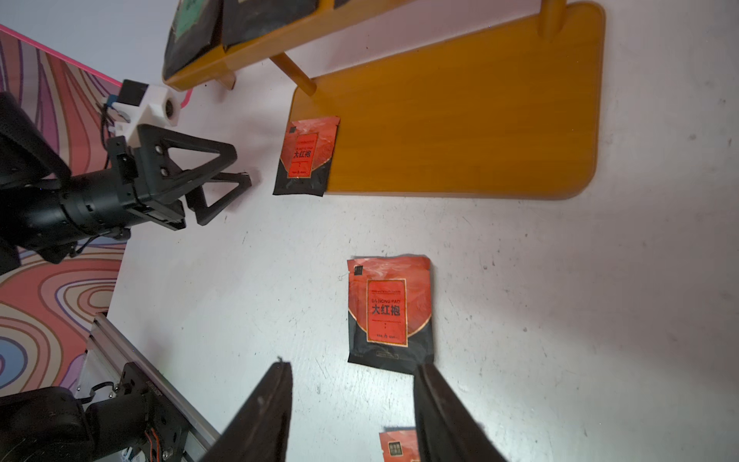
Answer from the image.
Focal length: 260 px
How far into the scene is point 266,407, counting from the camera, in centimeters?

7.1 centimeters

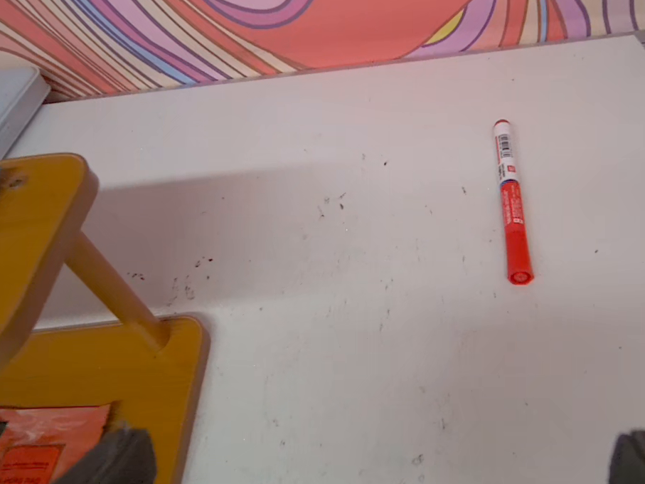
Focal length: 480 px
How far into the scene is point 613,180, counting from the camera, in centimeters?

33.5 centimeters

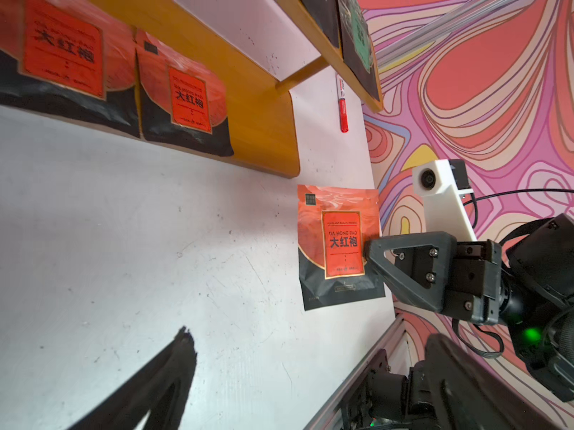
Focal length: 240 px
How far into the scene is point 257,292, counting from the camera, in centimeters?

26.5 centimeters

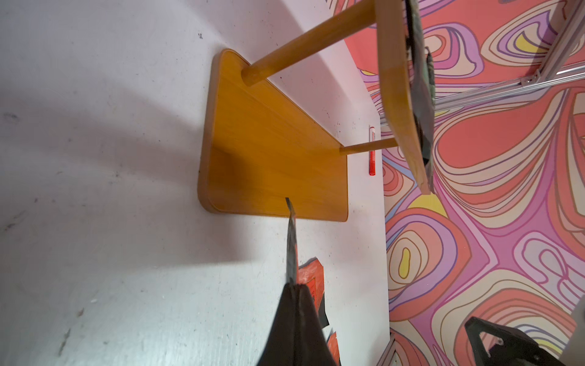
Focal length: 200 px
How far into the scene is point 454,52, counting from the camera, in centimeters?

56.1 centimeters

